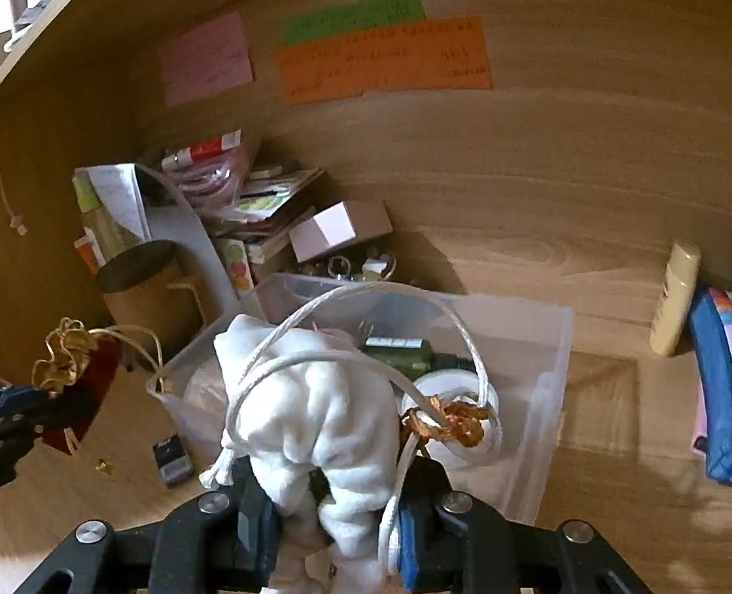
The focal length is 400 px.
- Estimate the distance from the camera to the spot at (665, 443). Use centimetres. Leave out the unit.
= 22.2
- How far away from the viewer does the spot at (36, 464) sit in centimetres? Leave out the unit.
= 27.7
- Checking: how far is the spot at (176, 201) from my camera right now in centimetres? Leave out the unit.
= 32.7
- Relative to the spot at (50, 510), how far back does the spot at (591, 310) sit in centimetres? Leave out the unit.
= 12.1
- What distance separates the spot at (176, 201) from the spot at (665, 443) in centimetres? Leave out the unit.
= 44.5
- If you measured from the camera, would the spot at (323, 485) or the spot at (280, 4) be closer?
= spot at (323, 485)
